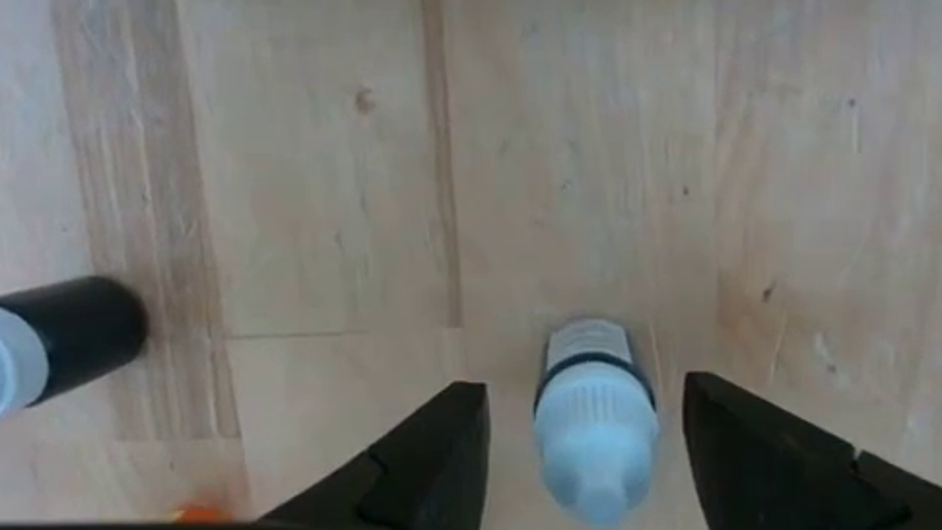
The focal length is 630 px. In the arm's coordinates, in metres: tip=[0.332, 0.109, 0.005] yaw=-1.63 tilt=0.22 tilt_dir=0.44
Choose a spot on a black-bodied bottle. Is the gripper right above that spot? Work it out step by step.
Black-bodied bottle: pixel (20, 356)
Going straight down, the gripper lands at: (587, 395)
Offset right in the image ≈ -0.085 m
Offset up in the image ≈ 0.010 m
Image right, in the arm's axes = (cos(yaw), sin(yaw)) = (cos(-1.63), sin(-1.63)) = (-0.059, -0.998)
Image up, in the arm's axes = (-sin(yaw), cos(yaw)) = (0.998, -0.059)
Move = offset right · image right + offset up · image up = -0.085 · (-0.059, -0.998) + 0.010 · (0.998, -0.059) = (0.015, 0.084) m
Target = tip + move = (0.332, 0.109) + (0.015, 0.084) = (0.347, 0.193) m
Distance to move = √(0.015² + 0.084²) = 0.085 m
Lined up (within 0.02 m)? 0.085 ≥ 0.02, so no
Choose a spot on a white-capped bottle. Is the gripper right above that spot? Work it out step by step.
White-capped bottle: pixel (593, 412)
Going straight down, the gripper lands at: (587, 395)
Offset right in the image ≈ 0.001 m
Offset up in the image ≈ 0.005 m (measured in the arm's xy plane; from this camera angle, the point appears below the landing spot)
Image right, in the arm's axes = (cos(yaw), sin(yaw)) = (cos(-1.63), sin(-1.63)) = (-0.059, -0.998)
Image up, in the arm's axes = (-sin(yaw), cos(yaw)) = (0.998, -0.059)
Move = offset right · image right + offset up · image up = 0.001 · (-0.059, -0.998) + 0.005 · (0.998, -0.059) = (0.005, -0.001) m
Target = tip + move = (0.332, 0.109) + (0.005, -0.001) = (0.337, 0.108) m
Distance to move = √(0.005² + (-0.001)²) = 0.005 m
Lined up (within 0.02 m)? 0.005 < 0.02, so yes
